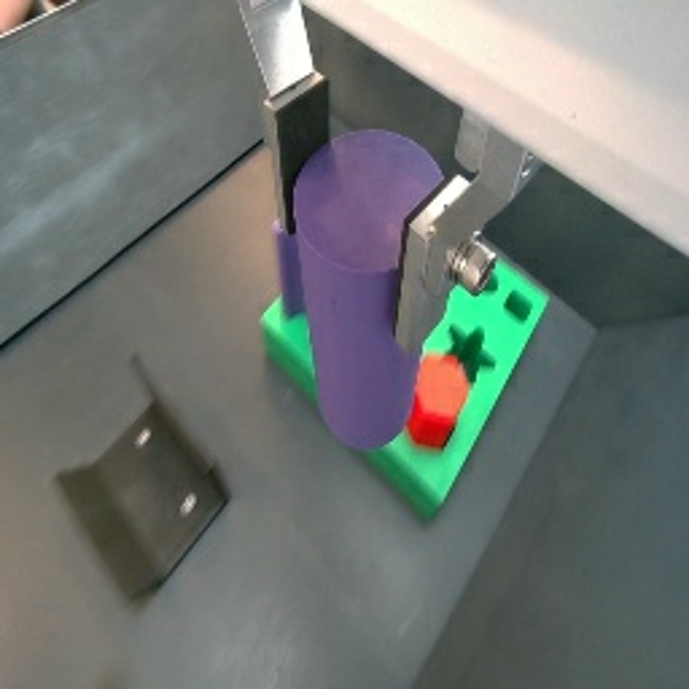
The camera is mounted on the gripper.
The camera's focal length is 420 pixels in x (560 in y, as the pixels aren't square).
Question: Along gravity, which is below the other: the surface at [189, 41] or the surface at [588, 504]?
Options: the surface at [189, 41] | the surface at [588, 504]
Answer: the surface at [588, 504]

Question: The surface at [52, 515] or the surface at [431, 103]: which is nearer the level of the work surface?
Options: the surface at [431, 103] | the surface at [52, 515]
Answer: the surface at [52, 515]

